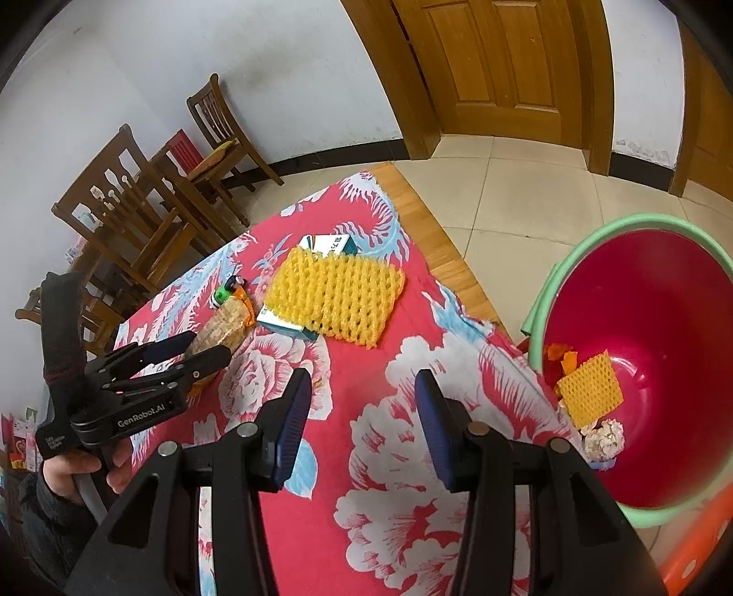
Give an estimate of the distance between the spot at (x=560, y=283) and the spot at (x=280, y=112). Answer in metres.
1.685 m.
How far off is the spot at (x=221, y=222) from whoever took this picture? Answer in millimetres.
1291 mm.
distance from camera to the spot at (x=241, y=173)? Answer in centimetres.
182.7 cm.
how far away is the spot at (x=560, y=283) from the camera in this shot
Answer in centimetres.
18.9 cm.
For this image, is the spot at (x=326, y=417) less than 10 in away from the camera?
Yep.
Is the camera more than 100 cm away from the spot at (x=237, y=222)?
Yep.
